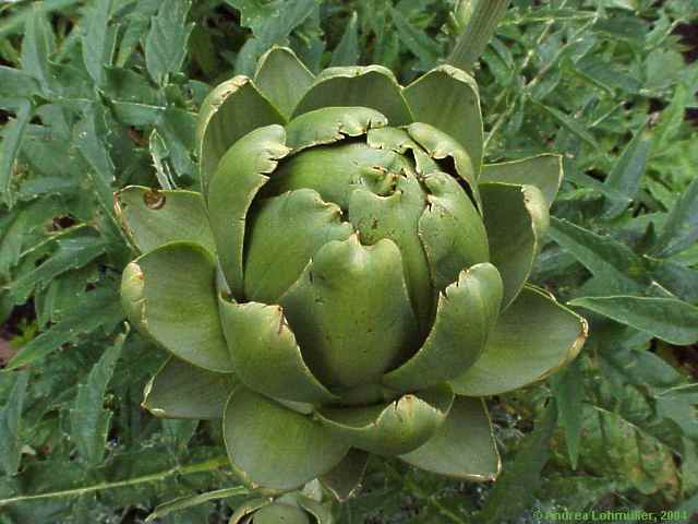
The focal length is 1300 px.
Which is the more distant of the serrated leaf at 94,408 and point 386,266? Reply in plain English. That would be the serrated leaf at 94,408.
Tell me the distance between the camera and the artichoke at 345,274. Reply in plain English. Somewhere near 36.2 cm.
From where this photo was taken, how far away is point 452,84? Reply in plain English. It's about 41.0 cm away.
What distance is point 229,194 from the camera at? Reply in plain English. 38.0 cm.
Guess how far point 350,299 is from the lens. Reply in plain English. Roughly 36.5 cm from the viewpoint.
Could you work out the distance between the artichoke at 345,274 and the serrated leaf at 94,408? Reply in plain English. The distance is about 13.7 cm.
